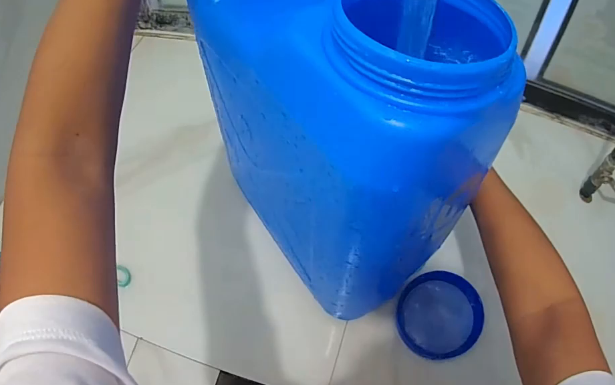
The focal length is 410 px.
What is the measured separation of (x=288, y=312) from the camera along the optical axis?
554 mm

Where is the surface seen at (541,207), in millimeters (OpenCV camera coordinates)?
(403, 24, 630)

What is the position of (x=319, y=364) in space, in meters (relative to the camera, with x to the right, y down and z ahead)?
(0.016, 0.225, 0.509)

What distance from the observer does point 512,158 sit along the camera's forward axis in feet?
2.209

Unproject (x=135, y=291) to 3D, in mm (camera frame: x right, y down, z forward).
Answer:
(-253, 144, 558)

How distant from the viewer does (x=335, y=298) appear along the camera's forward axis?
48.9 cm

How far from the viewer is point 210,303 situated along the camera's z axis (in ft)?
1.813

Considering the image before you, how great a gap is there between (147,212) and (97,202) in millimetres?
428

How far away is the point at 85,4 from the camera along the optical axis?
0.214 meters

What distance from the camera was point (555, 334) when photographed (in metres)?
0.267

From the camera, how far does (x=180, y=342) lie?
1.703ft

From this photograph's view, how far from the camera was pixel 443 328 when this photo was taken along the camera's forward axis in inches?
20.20

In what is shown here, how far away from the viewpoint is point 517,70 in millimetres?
232
